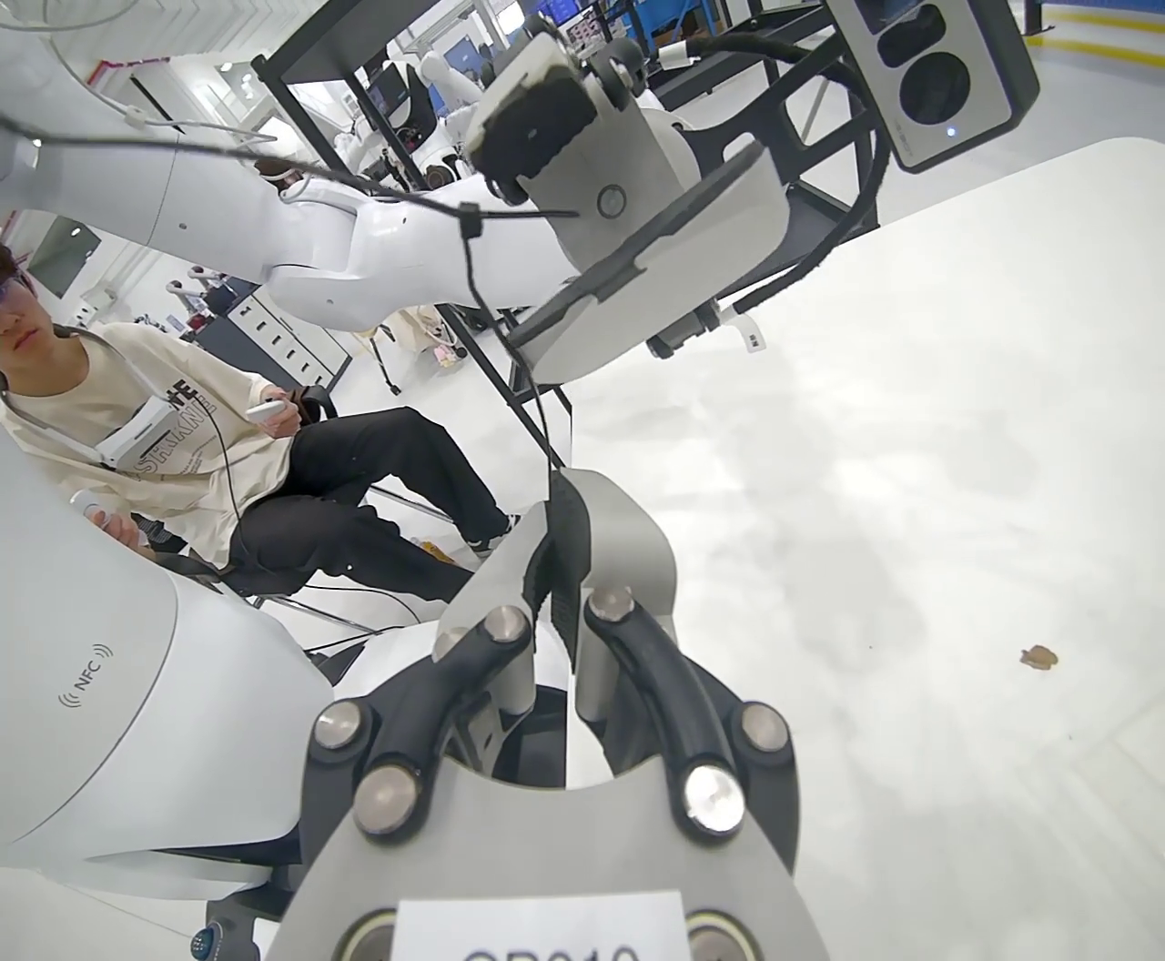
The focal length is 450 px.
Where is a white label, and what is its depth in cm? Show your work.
Position in the image: (604, 925)
Opposite edges: (396, 925), (685, 925)
Size in pixels = 685 − 396 = 289 px
Actual size ≈ 3.2 cm
Distance from the camera = focal length × actual size / size in pixels = 450 × 3.2 / 289 = 5.0 cm
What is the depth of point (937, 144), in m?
0.113
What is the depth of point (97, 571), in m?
0.258
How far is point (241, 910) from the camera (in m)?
0.524
